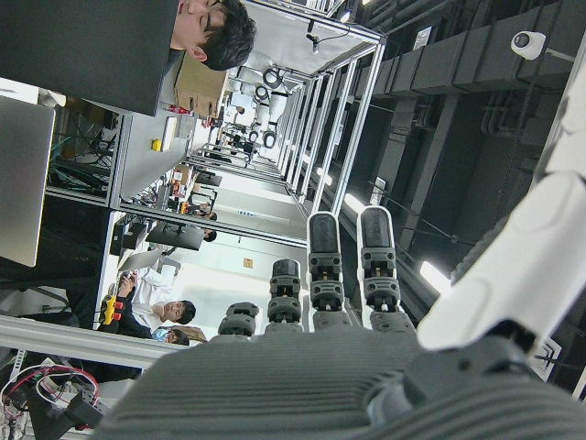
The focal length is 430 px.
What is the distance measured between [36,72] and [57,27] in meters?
0.080

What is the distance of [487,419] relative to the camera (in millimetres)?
118

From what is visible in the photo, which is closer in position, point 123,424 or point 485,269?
point 123,424

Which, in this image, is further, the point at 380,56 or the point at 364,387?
the point at 380,56

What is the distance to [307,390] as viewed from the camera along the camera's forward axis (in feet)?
0.490

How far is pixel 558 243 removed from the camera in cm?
14.5

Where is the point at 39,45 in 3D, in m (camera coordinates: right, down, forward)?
(-0.405, -0.283, 0.673)

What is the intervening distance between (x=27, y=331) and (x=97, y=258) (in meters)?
2.053

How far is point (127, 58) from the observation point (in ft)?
2.203

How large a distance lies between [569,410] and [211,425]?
0.347 feet

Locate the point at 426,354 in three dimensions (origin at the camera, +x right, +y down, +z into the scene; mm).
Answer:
(46, 46, 149)

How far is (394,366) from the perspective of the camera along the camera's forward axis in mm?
161

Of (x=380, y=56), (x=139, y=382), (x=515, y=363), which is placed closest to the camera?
(x=515, y=363)

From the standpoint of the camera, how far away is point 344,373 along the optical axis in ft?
0.517

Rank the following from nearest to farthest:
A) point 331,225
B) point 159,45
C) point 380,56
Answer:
point 331,225 → point 159,45 → point 380,56

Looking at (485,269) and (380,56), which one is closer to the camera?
(485,269)

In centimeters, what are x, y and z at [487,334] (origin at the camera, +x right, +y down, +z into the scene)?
(6.8, 3.9, 14.9)

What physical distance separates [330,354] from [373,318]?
0.059 meters

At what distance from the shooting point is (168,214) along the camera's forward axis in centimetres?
236.8

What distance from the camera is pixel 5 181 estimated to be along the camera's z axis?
83.3cm

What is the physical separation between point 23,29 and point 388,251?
72.4 centimetres

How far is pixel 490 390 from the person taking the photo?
12.4cm

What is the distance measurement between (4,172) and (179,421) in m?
0.888
